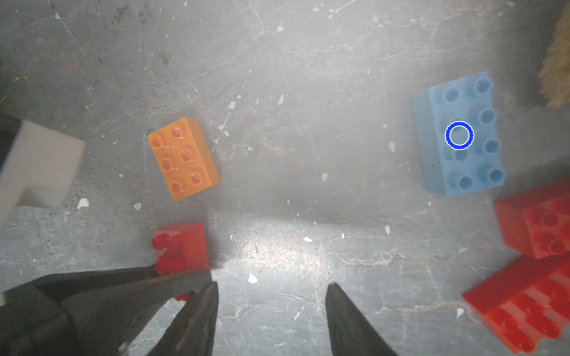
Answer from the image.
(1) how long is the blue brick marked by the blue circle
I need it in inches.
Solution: ~2.5 inches
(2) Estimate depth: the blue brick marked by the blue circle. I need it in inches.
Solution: ~4.7 inches
